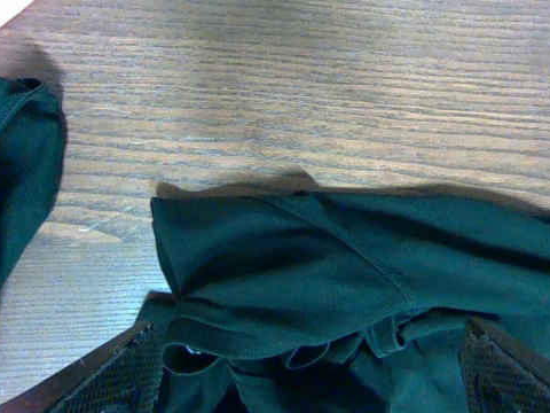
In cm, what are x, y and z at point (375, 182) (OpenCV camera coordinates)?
(7.7, -1.8, 28.2)

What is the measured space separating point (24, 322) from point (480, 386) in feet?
0.95

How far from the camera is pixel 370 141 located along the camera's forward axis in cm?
28.0

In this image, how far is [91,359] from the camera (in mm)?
75

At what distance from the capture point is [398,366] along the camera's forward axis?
10.37 inches

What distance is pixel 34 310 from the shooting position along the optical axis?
0.873ft

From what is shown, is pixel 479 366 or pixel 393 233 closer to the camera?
pixel 479 366

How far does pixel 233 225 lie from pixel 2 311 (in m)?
0.17

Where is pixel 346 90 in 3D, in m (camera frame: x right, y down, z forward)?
(0.054, -0.088, 0.277)

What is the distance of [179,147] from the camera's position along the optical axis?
0.882 ft

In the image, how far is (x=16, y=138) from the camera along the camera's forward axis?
23.4cm

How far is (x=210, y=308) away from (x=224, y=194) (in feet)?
0.28

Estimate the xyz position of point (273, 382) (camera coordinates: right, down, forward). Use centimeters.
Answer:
(-0.1, 11.2, 23.8)

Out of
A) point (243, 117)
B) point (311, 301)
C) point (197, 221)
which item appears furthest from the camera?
point (243, 117)

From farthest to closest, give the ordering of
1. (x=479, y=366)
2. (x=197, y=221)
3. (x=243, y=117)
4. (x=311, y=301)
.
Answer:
(x=243, y=117), (x=197, y=221), (x=311, y=301), (x=479, y=366)

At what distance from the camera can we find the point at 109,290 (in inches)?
10.61

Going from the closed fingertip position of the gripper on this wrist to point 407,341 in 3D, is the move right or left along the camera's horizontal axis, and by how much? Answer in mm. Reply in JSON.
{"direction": "right", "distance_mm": 89}

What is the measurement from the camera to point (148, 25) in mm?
263

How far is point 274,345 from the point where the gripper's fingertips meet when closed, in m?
0.13

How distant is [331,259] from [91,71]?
20.6cm

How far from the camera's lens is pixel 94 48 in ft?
0.86

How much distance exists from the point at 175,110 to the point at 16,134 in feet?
0.31

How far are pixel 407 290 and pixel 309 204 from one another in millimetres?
90

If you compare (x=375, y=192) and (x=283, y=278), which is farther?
(x=375, y=192)

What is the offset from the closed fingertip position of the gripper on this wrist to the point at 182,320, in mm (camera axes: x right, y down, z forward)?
(-59, 32, 123)

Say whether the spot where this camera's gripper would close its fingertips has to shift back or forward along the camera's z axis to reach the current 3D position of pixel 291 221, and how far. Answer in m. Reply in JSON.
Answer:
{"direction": "forward", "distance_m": 0.161}
